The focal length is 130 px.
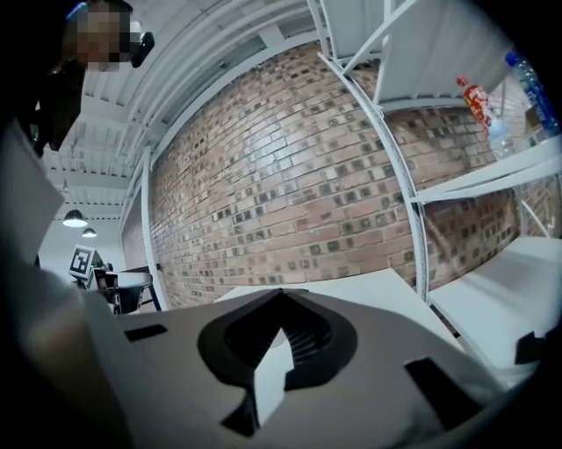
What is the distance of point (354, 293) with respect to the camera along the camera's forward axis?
0.38 m

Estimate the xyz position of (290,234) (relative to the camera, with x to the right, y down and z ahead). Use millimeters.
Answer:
(38, 60, 616)

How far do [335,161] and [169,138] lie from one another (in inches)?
73.80

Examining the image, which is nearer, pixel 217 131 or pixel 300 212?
pixel 300 212

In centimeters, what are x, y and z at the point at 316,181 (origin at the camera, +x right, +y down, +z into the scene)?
(15.3, -17.8, 56.4)

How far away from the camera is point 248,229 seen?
27.87 inches

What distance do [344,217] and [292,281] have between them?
38.8 cm

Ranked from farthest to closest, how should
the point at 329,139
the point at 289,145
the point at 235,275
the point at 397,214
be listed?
the point at 235,275 > the point at 289,145 > the point at 329,139 > the point at 397,214

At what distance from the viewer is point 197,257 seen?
0.91 metres

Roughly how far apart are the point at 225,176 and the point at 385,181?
85.6cm

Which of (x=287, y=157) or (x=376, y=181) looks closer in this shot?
(x=376, y=181)

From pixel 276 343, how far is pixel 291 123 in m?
0.89

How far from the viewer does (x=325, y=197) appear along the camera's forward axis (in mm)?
551

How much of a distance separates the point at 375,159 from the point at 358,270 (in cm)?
48.2

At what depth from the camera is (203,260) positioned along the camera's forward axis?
0.88m

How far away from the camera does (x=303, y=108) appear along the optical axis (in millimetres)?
569

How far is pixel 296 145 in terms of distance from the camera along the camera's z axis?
593 mm

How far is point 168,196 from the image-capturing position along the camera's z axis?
1.12 meters

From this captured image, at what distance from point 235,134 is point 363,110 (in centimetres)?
74.5

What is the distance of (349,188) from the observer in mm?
510

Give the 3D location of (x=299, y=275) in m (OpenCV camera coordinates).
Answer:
(0.081, 0.259, 0.603)

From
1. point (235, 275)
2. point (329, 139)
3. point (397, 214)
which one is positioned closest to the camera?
point (397, 214)

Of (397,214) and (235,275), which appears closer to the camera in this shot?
(397,214)
